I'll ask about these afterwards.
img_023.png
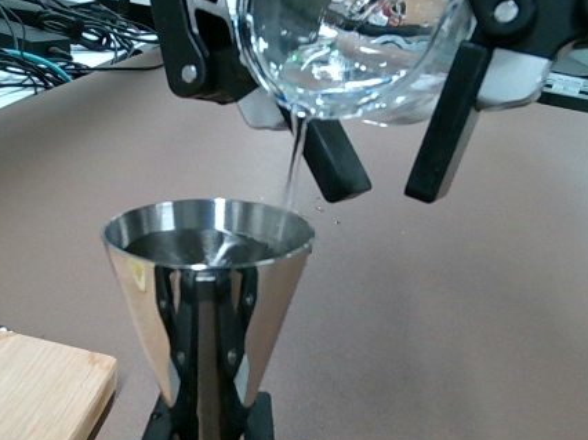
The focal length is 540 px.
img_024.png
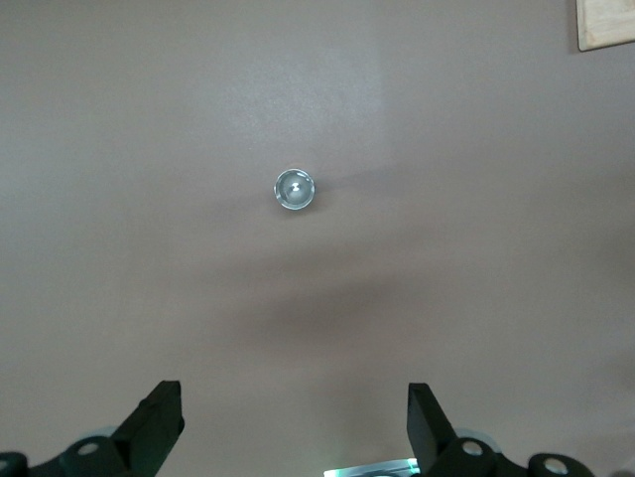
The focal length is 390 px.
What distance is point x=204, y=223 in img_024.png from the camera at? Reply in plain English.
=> The estimated depth of point x=204, y=223 in img_024.png from the camera is 575 millimetres.
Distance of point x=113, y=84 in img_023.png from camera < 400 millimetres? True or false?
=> false
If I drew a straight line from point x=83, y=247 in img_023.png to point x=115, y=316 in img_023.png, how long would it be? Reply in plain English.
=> distance from point x=83, y=247 in img_023.png to point x=115, y=316 in img_023.png is roughly 82 millimetres
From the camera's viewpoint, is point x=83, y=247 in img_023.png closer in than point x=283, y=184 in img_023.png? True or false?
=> true
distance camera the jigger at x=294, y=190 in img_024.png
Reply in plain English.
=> In camera coordinates, the jigger at x=294, y=190 in img_024.png has a depth of 552 millimetres.
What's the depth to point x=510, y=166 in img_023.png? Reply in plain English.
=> The distance between the lens and point x=510, y=166 in img_023.png is 727 millimetres.
